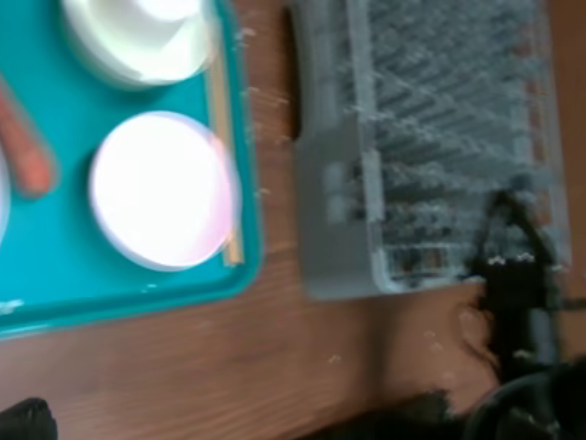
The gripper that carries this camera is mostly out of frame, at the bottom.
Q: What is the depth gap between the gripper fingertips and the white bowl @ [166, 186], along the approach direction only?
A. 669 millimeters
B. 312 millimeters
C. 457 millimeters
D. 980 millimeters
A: B. 312 millimeters
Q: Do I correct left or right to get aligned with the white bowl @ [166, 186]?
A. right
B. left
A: B. left
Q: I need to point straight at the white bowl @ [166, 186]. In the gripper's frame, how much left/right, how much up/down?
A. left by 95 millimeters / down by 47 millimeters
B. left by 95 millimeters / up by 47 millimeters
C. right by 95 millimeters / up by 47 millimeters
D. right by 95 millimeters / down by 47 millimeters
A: A. left by 95 millimeters / down by 47 millimeters
